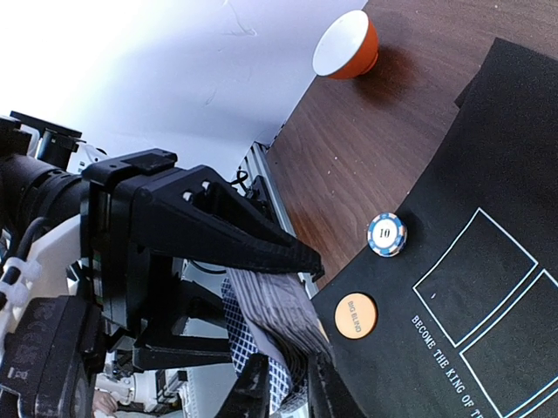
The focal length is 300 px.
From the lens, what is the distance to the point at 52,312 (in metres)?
0.066

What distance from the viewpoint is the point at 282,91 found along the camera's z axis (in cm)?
59.8

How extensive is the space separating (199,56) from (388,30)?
0.351 m

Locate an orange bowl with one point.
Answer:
(348, 45)

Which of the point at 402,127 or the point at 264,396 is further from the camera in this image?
the point at 402,127

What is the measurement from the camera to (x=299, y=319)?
9.3cm

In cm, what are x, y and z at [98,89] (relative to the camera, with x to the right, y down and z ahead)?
(-38.1, -24.2, 49.4)

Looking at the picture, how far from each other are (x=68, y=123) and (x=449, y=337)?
75.4 cm

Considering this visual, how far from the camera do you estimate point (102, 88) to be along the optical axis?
0.496 m

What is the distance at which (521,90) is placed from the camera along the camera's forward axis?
18.8 cm

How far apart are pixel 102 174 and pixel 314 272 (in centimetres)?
9.5

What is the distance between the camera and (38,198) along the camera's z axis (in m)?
0.117

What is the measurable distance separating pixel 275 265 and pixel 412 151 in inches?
9.64

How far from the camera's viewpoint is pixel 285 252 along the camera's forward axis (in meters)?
0.120

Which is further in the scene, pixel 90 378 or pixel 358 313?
pixel 358 313

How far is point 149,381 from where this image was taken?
0.798m

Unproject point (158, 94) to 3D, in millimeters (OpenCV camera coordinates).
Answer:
(-256, -230, 541)

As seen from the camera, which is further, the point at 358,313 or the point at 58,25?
the point at 58,25
